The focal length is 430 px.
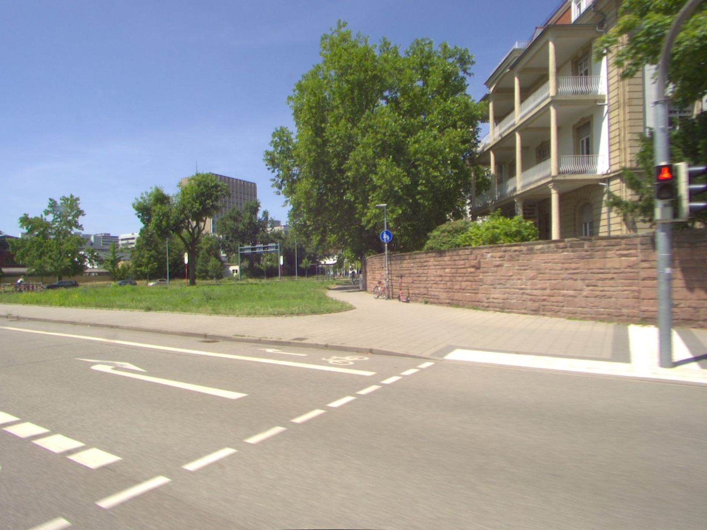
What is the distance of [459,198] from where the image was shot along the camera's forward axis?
4735 cm

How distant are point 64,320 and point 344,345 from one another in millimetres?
12342

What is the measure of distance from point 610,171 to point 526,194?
4.73 meters

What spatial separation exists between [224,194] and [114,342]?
34.3 metres

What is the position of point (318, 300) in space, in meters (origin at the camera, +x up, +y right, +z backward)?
(-1.74, -1.79, -22.03)

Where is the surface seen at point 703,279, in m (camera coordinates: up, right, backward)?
(-0.33, 8.27, -10.76)

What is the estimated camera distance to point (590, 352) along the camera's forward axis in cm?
876

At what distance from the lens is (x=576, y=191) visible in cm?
2793

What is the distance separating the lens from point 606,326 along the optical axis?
1166cm

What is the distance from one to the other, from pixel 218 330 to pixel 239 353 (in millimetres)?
3372

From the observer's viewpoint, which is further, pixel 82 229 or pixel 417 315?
pixel 82 229

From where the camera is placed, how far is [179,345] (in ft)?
33.4

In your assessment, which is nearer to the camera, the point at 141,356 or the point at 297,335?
the point at 141,356

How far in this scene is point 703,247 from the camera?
10.8 m

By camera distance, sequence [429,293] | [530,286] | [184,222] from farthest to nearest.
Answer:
1. [184,222]
2. [429,293]
3. [530,286]

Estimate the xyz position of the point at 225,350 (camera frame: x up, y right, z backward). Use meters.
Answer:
(-1.83, -2.86, -9.46)

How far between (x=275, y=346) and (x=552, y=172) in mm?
21148

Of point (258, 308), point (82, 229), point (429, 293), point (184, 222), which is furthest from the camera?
point (82, 229)

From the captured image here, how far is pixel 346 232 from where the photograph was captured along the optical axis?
44558 millimetres

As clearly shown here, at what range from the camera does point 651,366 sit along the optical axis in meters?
7.49

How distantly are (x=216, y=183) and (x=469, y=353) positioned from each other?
1467 inches

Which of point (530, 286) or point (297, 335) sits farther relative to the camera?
point (530, 286)

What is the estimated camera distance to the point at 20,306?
22.2 metres
